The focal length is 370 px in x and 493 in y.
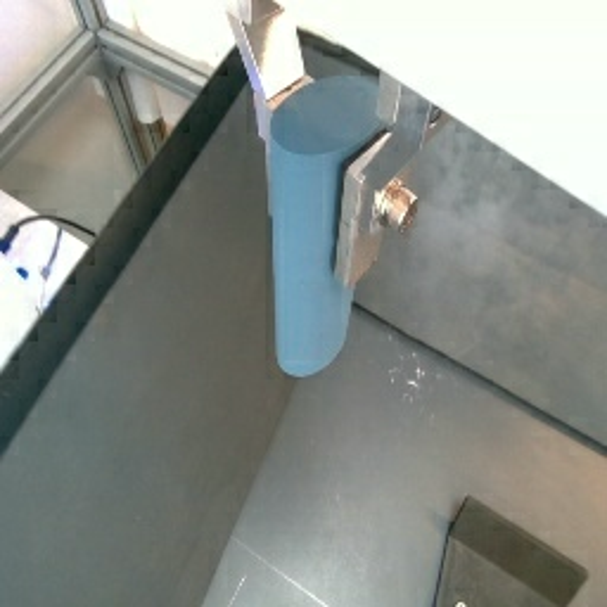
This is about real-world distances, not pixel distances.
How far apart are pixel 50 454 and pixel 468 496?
1.236ft

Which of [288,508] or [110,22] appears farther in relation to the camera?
[110,22]

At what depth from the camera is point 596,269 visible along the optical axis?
39.8cm

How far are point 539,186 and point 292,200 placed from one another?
386 millimetres

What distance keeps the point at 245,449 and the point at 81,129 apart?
63.0 centimetres

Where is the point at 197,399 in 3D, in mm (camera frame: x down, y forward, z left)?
(67, 355, 94)

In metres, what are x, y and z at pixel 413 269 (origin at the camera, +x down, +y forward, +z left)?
(-0.034, 0.454, -0.144)

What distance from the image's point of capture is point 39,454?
0.873ft

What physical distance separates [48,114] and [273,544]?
668 mm

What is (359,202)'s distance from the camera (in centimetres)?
11.8

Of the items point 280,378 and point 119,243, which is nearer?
point 119,243

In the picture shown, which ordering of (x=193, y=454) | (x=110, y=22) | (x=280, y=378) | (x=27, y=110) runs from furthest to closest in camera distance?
(x=110, y=22) > (x=27, y=110) > (x=280, y=378) > (x=193, y=454)

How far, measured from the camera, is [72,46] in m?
0.680

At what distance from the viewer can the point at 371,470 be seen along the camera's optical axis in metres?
0.416

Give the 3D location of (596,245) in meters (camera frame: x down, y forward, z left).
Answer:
(-0.049, 0.395, -0.322)

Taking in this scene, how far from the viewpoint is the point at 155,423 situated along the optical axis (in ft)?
1.070

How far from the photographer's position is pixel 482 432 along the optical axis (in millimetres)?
435

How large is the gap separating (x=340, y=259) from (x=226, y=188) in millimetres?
265

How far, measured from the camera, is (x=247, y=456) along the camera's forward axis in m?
0.397

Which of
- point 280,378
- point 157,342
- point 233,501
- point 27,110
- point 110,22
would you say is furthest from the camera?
point 110,22

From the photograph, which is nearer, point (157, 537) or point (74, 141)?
point (157, 537)

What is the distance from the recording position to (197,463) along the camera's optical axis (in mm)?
355

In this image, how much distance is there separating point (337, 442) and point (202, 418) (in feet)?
0.518
